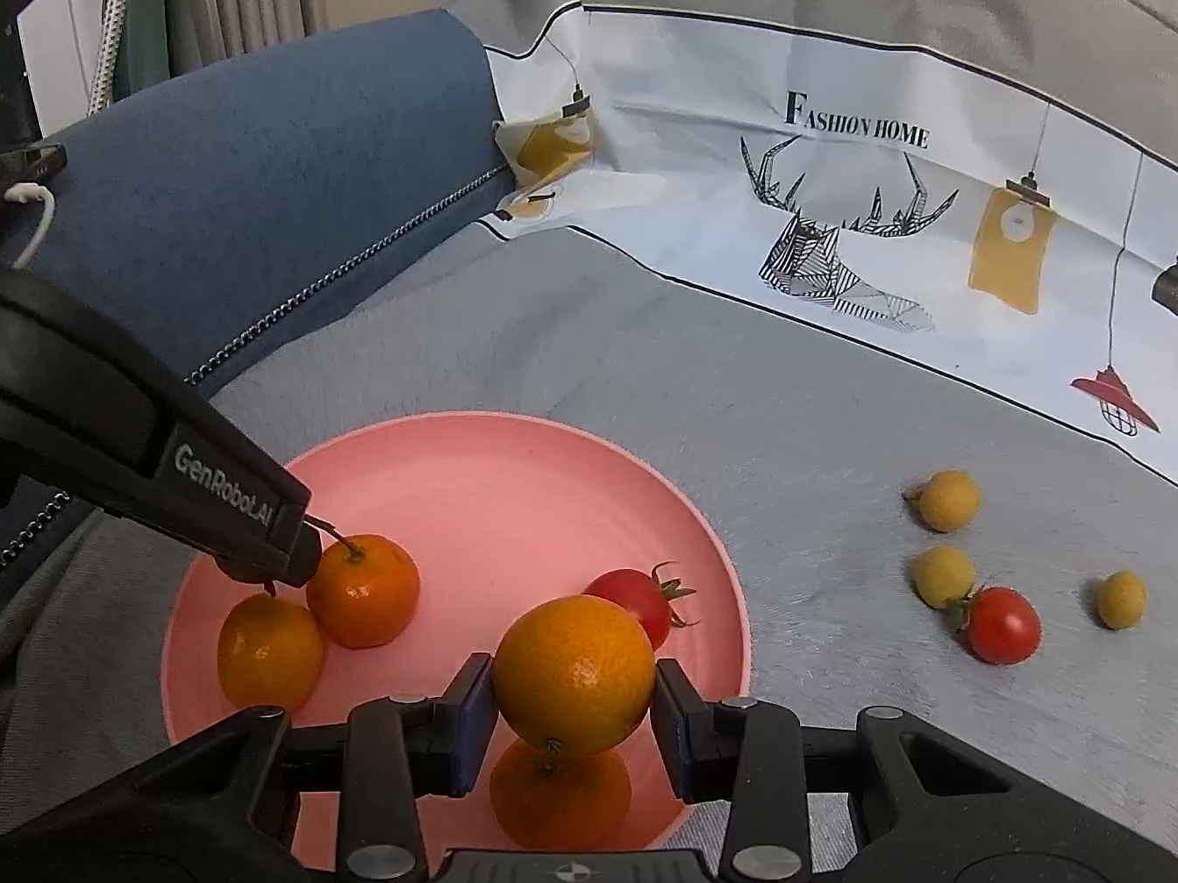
(1) I need the width of the orange @ <574, 668>.
Solution: It measures about 3.3 cm.
(2) How far away does the pink plate sit from the point where this was shot?
Solution: Close to 25.9 cm.
(3) i need the depth for the orange @ <574, 668>
Solution: I'd estimate 12.4 cm.
